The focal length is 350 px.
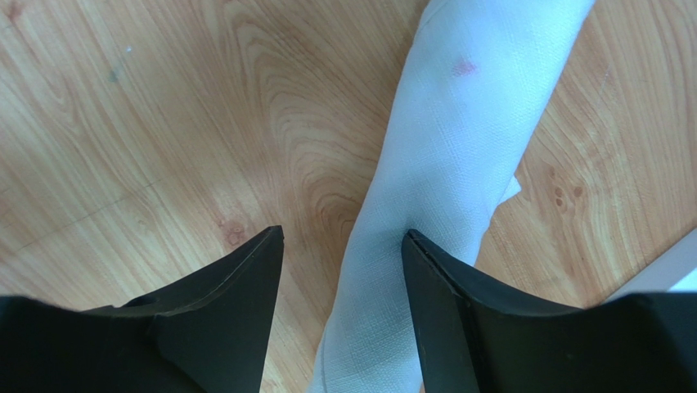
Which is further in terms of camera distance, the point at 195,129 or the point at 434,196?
the point at 195,129

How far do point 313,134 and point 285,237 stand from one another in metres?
0.052

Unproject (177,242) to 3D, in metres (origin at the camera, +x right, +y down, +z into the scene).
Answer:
(-0.080, 0.023, 0.169)

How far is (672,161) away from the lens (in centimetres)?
18.5

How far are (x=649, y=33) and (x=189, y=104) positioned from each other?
22.5cm

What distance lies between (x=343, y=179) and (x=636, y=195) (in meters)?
0.157

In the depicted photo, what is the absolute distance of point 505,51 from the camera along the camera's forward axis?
13.3 cm

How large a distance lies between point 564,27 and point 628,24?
0.230 ft

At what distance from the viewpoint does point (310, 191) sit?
0.560 feet

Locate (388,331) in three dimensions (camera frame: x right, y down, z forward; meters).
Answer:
(0.018, 0.055, 0.140)

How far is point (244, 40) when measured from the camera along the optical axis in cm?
15.7

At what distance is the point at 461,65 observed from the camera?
0.444ft

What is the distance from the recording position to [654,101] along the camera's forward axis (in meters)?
0.178

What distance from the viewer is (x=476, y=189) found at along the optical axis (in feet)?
0.457

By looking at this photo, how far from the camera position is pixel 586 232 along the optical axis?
7.37 inches

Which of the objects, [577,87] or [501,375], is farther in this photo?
[577,87]

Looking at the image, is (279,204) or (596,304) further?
(596,304)
